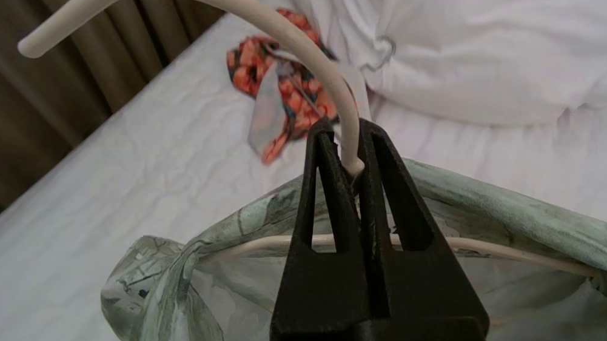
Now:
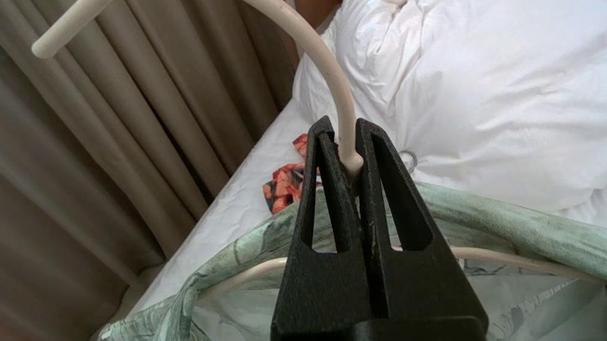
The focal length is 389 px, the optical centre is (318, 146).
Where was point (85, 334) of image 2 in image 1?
[23, 183]
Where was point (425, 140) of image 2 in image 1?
[410, 27]
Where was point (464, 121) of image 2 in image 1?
[456, 11]
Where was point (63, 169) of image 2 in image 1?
[3, 2]
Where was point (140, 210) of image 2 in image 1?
[92, 68]
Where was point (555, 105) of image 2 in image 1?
[555, 11]
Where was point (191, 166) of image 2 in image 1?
[154, 32]
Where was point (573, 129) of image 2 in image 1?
[565, 40]
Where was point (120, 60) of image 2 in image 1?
out of view
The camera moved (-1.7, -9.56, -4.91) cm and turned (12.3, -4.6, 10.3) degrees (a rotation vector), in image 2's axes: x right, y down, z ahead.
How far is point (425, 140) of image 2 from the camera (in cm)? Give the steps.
Same point in image 1: (410, 27)
Lens distortion: small
With the camera's turn undone = (410, 27) rotated by (-12.3, 4.6, -10.3) degrees = (424, 95)
Parallax in y = 95 − 140 = -45 px
Pixels from centre = 95 − 146 = -51 px
Depth = (focal length × move down − pixels from centre × move ahead) / parallax = (389 × (-9.56) − (-51) × (-4.91)) / (-45) = (-3718.84 − 250.41) / (-45) = -3969.25 / (-45) = 88.2 cm
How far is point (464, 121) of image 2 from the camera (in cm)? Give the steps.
Same point in image 1: (456, 11)
Lens distortion: small
With the camera's turn undone = (456, 11) rotated by (-12.3, 4.6, -10.3) degrees = (465, 72)
Parallax in y = 72 − 121 = -49 px
Pixels from centre = 72 − 146 = -74 px
Depth = (focal length × move down − pixels from centre × move ahead) / parallax = (389 × (-9.56) − (-74) × (-4.91)) / (-49) = (-3718.84 − 363.34) / (-49) = -4082.18 / (-49) = 83.3 cm
